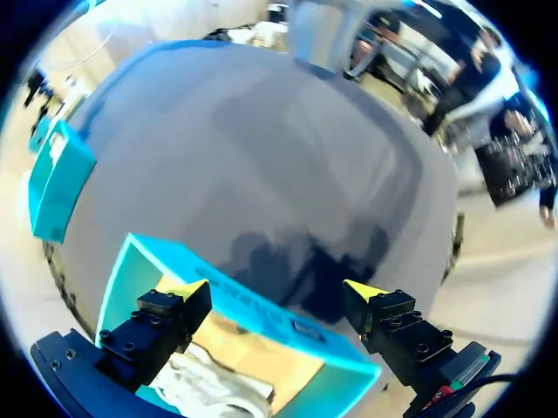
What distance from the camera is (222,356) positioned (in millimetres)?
257

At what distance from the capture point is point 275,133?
369 millimetres

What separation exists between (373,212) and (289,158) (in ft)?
0.677

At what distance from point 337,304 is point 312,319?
54mm

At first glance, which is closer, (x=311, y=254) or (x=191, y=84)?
(x=311, y=254)

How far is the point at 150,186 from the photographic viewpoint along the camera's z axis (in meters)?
0.324

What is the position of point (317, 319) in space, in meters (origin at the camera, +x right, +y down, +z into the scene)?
(0.074, 0.193, 0.290)

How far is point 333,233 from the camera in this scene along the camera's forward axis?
328 mm

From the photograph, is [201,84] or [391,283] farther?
[201,84]

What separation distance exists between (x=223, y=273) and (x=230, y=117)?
33.5cm

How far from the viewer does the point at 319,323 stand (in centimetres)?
28.9

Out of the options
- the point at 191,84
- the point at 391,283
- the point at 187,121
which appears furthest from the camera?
the point at 191,84

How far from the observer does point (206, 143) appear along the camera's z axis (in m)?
0.354

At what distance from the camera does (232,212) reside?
324 mm

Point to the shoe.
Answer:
[214,395]

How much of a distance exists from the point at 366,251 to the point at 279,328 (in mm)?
230

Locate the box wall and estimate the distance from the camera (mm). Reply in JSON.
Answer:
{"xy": [261, 313], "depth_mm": 206}

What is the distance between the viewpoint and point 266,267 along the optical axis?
307 mm

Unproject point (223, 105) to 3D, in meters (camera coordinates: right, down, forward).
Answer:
(-0.131, -0.263, 0.382)
